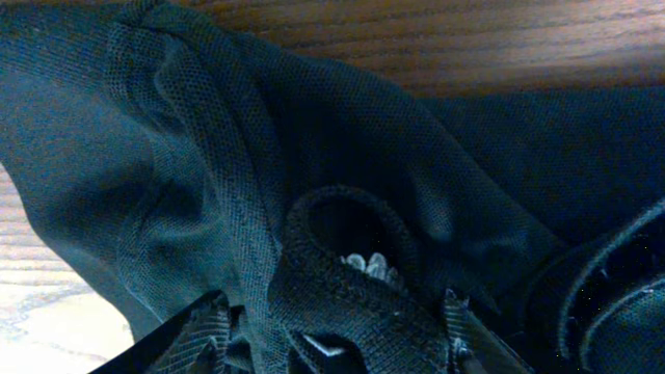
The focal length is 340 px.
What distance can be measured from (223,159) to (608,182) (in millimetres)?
113

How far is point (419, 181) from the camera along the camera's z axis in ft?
0.321

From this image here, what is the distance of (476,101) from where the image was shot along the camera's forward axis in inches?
3.86

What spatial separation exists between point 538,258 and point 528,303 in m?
0.016

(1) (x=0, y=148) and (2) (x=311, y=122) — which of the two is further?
(1) (x=0, y=148)

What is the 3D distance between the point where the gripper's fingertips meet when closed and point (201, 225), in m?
0.051

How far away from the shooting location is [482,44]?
0.091 m

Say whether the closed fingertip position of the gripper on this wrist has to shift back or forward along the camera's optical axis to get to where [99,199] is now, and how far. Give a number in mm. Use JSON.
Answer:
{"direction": "forward", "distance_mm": 26}

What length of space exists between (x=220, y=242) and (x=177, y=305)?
1.31 inches

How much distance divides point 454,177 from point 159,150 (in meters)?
0.093

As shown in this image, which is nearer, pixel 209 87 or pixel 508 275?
pixel 209 87

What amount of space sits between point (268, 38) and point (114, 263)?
9.6 cm

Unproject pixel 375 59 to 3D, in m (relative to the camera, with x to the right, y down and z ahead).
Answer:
(0.012, -0.036, 0.096)

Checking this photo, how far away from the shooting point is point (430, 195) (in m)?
0.099

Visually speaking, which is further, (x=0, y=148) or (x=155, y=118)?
(x=0, y=148)

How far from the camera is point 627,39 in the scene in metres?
0.087

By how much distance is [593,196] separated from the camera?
0.103m

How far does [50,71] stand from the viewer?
0.309 ft

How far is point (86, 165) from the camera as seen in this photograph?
0.118 metres

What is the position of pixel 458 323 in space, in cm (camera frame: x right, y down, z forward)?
(3.0, 3.3, 8.1)

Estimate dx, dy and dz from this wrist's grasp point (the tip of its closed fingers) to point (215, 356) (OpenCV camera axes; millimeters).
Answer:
(-31, 11, -6)

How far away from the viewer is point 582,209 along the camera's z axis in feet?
0.342

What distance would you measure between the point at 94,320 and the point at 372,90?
18.9 centimetres

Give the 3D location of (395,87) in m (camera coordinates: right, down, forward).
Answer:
(0.016, -0.027, 0.090)

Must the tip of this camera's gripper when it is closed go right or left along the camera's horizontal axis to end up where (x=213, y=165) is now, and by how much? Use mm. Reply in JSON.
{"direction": "left", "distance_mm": 31}
